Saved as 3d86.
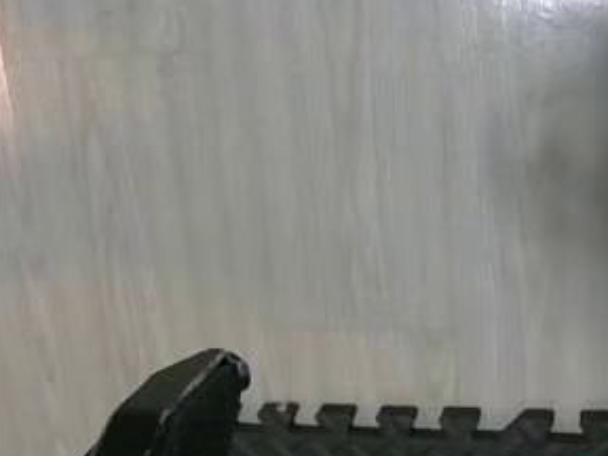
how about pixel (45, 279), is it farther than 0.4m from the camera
yes
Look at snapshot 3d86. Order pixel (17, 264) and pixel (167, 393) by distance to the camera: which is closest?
pixel (167, 393)
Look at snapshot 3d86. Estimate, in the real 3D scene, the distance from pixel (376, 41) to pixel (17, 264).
0.354m
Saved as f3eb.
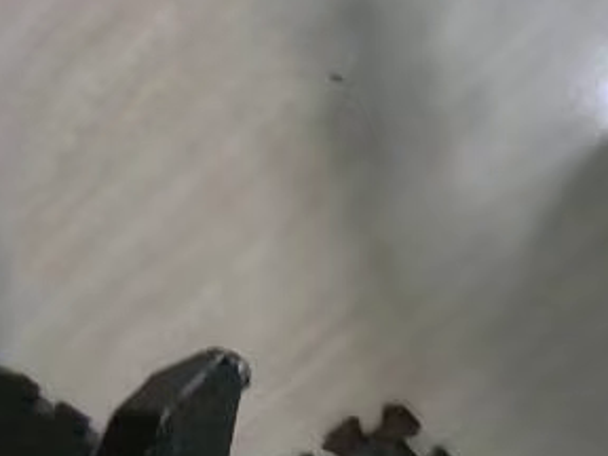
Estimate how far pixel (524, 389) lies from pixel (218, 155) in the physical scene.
0.292m
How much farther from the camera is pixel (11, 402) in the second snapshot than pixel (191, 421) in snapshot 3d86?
0.636m
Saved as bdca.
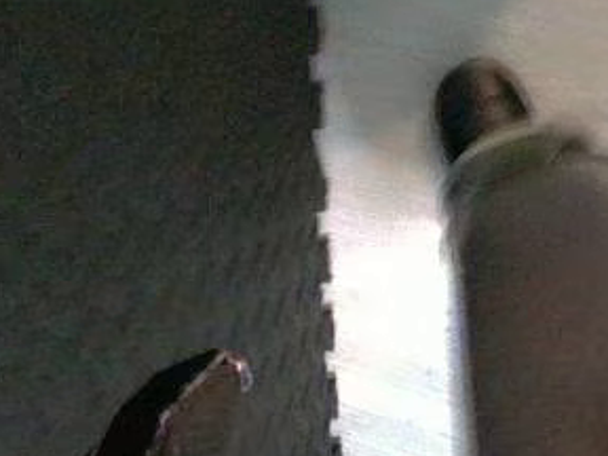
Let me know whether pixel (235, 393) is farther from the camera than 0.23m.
no
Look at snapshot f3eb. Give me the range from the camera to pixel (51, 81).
0.717m
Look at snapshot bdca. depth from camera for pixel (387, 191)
0.634m
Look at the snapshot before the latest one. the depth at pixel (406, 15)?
0.615m
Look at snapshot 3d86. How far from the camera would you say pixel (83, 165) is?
0.710m
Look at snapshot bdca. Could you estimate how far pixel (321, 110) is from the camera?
0.606m
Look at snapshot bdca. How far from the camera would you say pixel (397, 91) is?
0.590m
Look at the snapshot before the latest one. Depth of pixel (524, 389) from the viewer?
0.621m
